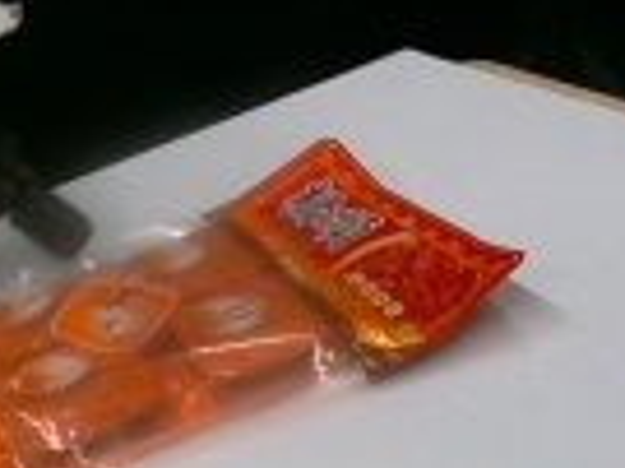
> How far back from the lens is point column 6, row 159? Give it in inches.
19.9 in
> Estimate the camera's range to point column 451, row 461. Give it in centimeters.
37.8 cm
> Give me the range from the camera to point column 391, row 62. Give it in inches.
29.7 in
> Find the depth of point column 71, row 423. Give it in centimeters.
41.6 cm
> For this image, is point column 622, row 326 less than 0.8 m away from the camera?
yes
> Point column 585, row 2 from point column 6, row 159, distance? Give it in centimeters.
134.0 cm
